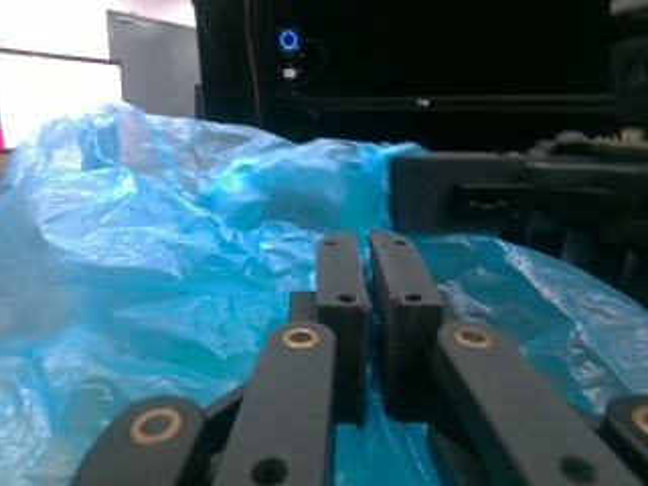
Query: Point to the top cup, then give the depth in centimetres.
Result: No top cup in this image.
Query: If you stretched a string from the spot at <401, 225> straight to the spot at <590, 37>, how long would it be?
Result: 108.2 cm.
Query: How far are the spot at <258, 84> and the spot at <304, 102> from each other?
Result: 16.8 cm.
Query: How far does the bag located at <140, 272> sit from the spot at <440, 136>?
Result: 119.9 cm.
